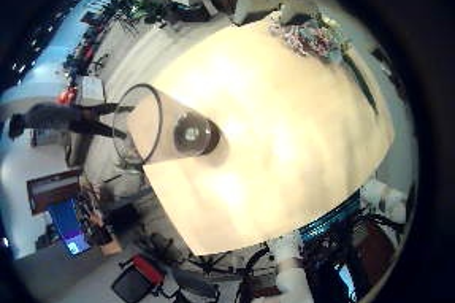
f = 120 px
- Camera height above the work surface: 0.361 m.
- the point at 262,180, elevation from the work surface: 0.000 m.
